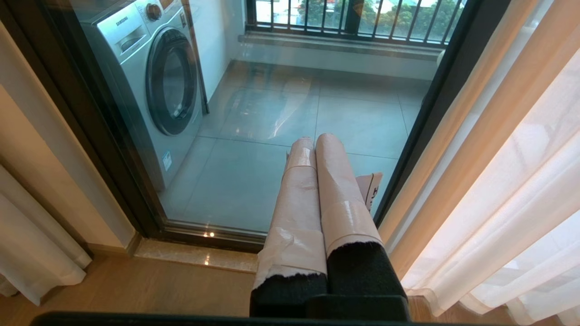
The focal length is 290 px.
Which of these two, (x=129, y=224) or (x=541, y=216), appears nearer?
(x=541, y=216)

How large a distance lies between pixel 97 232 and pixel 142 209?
0.179 metres

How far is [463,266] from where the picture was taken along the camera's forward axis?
946 millimetres

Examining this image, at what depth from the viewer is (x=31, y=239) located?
97.7 centimetres

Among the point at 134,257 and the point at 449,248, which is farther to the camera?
the point at 134,257

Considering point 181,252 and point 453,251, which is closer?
point 453,251

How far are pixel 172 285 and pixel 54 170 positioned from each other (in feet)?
1.987

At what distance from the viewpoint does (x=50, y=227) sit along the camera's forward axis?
1.045 meters

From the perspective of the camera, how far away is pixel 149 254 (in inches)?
49.95

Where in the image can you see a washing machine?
[150,81]

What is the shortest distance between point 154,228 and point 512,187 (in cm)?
130.4

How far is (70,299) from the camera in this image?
3.732ft

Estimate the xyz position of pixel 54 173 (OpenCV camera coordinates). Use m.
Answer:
(-0.733, 0.028, 0.891)

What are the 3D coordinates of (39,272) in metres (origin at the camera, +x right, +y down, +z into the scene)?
(-0.930, 0.401, 1.063)

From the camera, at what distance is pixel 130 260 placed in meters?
1.251

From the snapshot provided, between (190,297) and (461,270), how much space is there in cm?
99.1

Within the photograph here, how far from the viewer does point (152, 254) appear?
1.270 m

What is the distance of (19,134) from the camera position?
778mm
